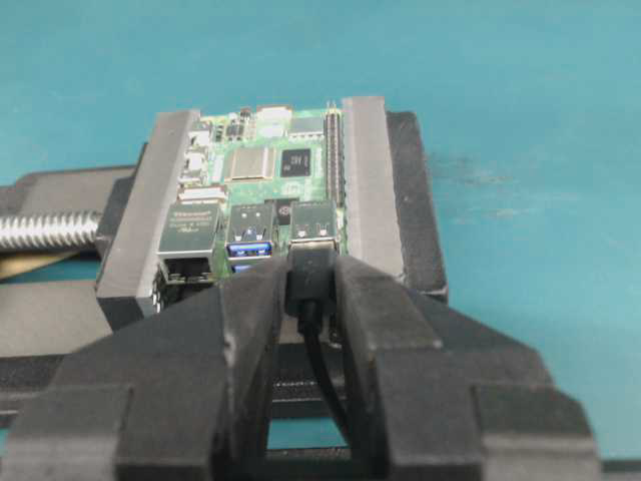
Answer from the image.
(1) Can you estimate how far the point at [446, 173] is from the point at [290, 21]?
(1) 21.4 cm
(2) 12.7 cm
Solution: (1)
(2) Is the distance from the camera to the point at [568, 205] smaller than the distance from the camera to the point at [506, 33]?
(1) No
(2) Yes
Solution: (2)
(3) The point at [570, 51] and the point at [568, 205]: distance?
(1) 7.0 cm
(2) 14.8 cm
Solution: (2)
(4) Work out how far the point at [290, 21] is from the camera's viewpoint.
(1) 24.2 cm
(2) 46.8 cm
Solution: (2)
